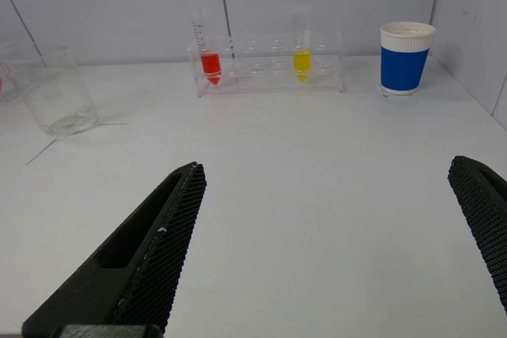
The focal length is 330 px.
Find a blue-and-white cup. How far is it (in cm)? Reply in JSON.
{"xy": [407, 36], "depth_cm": 44.3}
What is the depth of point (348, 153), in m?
0.384
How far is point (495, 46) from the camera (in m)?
0.426
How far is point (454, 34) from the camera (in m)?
0.546
